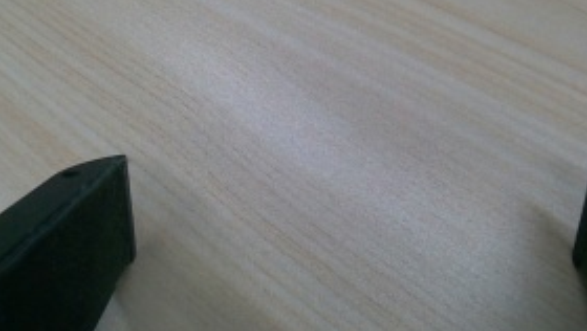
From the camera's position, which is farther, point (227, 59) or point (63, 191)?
point (227, 59)

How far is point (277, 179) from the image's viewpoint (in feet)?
0.347

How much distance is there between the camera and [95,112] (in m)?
0.114

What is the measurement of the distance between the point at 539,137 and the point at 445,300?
47 mm

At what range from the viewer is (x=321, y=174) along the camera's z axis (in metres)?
0.106

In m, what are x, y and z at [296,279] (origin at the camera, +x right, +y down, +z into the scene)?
(0.001, 0.024, 0.097)

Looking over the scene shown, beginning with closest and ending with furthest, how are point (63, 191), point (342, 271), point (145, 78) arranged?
point (63, 191), point (342, 271), point (145, 78)

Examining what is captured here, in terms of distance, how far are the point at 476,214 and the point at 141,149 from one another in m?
0.079

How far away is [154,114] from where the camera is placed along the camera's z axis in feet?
0.371

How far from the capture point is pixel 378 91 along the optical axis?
0.376 ft

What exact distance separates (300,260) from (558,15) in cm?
9.9

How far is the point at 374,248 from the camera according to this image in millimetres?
99

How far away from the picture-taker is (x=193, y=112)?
11.3cm

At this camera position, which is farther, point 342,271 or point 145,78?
point 145,78

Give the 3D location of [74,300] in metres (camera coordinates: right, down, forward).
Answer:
(-0.031, 0.019, 0.066)

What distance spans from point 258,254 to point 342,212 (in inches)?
0.80

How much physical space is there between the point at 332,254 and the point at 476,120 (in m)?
0.049

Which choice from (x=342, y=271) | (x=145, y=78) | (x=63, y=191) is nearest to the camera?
(x=63, y=191)

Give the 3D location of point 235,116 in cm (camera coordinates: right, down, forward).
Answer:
(-1.4, -1.2, 11.2)

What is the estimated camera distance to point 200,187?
0.345 feet

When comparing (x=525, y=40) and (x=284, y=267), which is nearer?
(x=284, y=267)

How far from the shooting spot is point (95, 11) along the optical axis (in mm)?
127

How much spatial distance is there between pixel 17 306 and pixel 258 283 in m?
0.049
